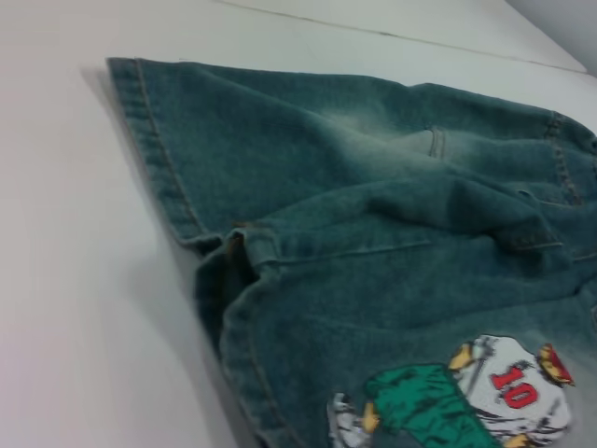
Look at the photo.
Estimate the camera's range to the shorts at (247, 372). Measure in centimeters. Answer in a sentence.
The shorts at (247, 372) sits 22.8 cm from the camera.
Is the camera more than 14 cm away from pixel (174, 198)? (yes/no)
Yes
In this image, is pixel (226, 382) over 60 cm away from the camera? (yes/no)
No
